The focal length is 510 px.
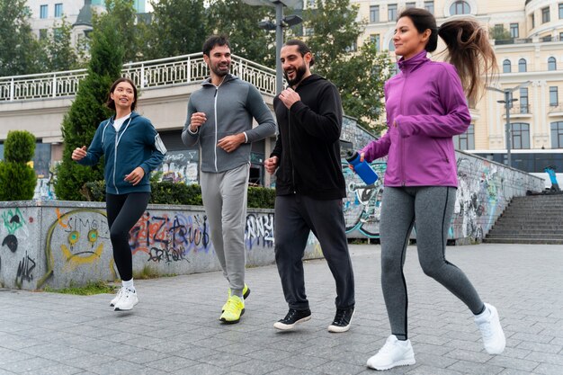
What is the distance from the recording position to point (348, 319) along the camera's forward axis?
150 inches

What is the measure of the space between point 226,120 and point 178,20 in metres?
22.1

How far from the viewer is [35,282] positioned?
19.4 feet

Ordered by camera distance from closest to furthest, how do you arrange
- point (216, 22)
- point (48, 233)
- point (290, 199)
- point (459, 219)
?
point (290, 199), point (48, 233), point (459, 219), point (216, 22)

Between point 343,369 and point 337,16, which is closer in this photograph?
point 343,369

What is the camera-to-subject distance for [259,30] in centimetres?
2609

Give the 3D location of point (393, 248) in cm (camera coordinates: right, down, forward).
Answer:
(66, 36, 300)

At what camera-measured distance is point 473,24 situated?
3312mm

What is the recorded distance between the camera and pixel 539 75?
58938 mm

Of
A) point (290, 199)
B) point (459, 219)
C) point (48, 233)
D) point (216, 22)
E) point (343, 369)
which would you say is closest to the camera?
point (343, 369)

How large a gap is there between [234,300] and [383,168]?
44.0ft

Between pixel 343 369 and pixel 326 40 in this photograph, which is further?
pixel 326 40

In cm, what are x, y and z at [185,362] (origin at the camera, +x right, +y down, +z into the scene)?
(-56, 103, 300)

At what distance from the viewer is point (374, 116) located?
83.5ft

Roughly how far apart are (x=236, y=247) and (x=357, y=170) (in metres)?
1.34

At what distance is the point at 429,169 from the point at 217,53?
7.38ft

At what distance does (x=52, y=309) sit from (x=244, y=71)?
13566 mm

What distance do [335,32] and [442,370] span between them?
2553 centimetres

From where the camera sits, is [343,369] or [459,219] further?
[459,219]

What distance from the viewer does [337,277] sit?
3785 mm

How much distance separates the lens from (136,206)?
14.6 feet

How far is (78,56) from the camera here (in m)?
34.2

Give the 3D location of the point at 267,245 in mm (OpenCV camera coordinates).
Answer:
(-258, 1083, 9484)
